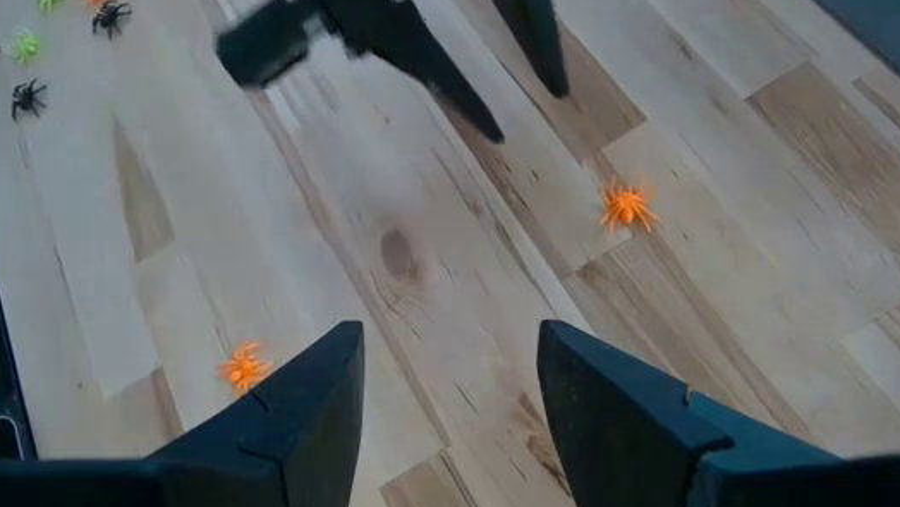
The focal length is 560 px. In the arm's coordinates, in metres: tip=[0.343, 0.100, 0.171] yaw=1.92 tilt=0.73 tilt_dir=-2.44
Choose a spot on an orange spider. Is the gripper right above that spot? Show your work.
Orange spider: at (624, 198)
Where the gripper would land: (536, 395)
Offset right in the picture ≈ 0.052 m
Offset up in the picture ≈ 0.098 m
Picture right, in the arm's axes = (cos(yaw), sin(yaw)) = (cos(1.92), sin(1.92)) = (-0.342, 0.940)
Picture up, in the arm's axes = (-sin(yaw), cos(yaw)) = (-0.940, -0.342)
Move = offset right · picture right + offset up · picture up = 0.052 · (-0.342, 0.940) + 0.098 · (-0.940, -0.342) = (-0.110, 0.015) m
Goal = tip + move = (0.343, 0.100) + (-0.110, 0.015) = (0.233, 0.115) m
Length of the move = √((-0.110)² + 0.015²) = 0.111 m
Lined up (within 0.02 m)? 0.111 ≥ 0.02, so no
